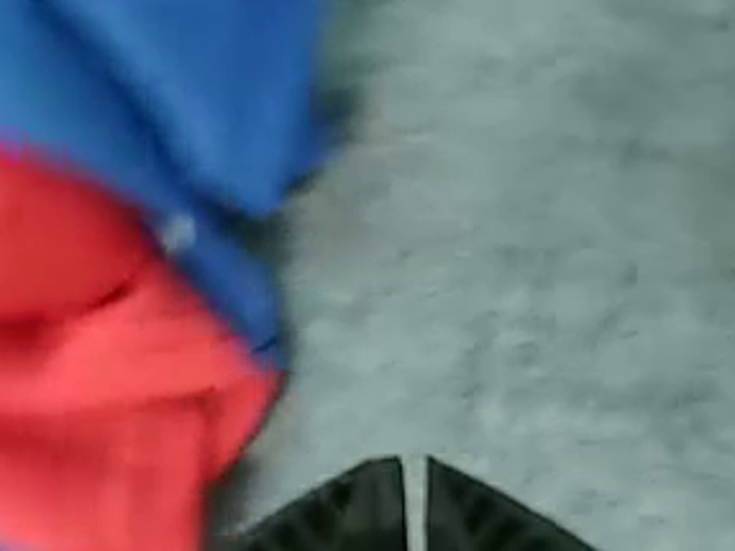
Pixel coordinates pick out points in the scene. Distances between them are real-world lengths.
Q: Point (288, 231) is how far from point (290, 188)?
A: 0.9 centimeters.
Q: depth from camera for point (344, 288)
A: 24.6 centimeters.
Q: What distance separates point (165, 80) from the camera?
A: 20.8 centimeters.
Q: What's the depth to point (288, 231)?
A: 24.7 centimeters.
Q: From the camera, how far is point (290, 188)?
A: 24.7 centimeters.
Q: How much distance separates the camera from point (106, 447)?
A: 23.3 centimeters.
